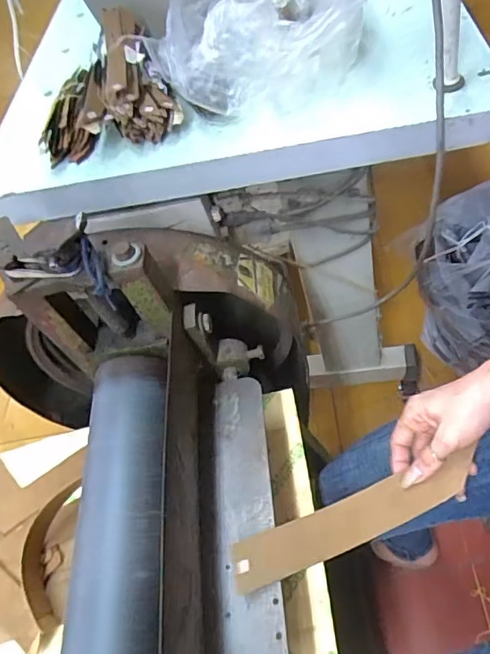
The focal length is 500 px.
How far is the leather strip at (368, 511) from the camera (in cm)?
43.4
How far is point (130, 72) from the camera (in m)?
0.468
